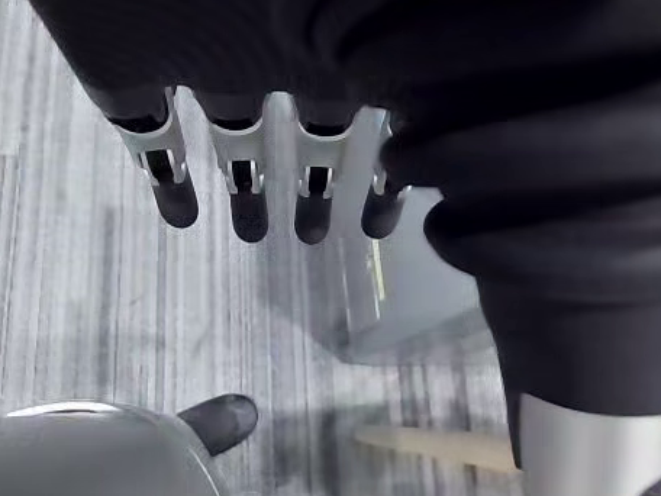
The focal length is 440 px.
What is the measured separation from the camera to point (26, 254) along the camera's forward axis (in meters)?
0.59

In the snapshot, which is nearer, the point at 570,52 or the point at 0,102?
the point at 570,52

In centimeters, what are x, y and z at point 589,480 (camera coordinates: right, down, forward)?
(4.1, 3.7, 6.6)

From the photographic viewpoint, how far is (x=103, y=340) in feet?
1.86

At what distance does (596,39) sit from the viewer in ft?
0.15

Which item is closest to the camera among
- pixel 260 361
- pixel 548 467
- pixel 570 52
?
pixel 570 52

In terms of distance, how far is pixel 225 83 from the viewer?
0.09 meters

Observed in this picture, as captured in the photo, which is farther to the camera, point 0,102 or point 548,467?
point 0,102

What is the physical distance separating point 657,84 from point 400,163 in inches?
1.28

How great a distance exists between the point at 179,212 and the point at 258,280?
1.522 ft

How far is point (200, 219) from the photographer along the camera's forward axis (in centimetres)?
63.9

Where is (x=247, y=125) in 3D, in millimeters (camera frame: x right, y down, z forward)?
(-25, -36, 137)

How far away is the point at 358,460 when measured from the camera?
56.2 centimetres

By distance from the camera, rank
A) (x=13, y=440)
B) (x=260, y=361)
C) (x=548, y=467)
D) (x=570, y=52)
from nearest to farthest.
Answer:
1. (x=570, y=52)
2. (x=548, y=467)
3. (x=13, y=440)
4. (x=260, y=361)

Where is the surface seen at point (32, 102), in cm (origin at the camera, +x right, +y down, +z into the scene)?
(-42.7, -20.6, 66.1)

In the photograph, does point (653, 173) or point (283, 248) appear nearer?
point (653, 173)

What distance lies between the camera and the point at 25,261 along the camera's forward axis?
588mm

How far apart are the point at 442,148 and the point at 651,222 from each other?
2.5cm

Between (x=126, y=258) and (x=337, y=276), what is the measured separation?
29.2cm

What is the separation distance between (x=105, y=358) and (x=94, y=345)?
0.02 meters

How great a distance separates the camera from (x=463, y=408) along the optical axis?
61.1 cm

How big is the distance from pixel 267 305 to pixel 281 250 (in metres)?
0.08

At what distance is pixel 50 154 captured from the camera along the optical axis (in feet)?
2.10
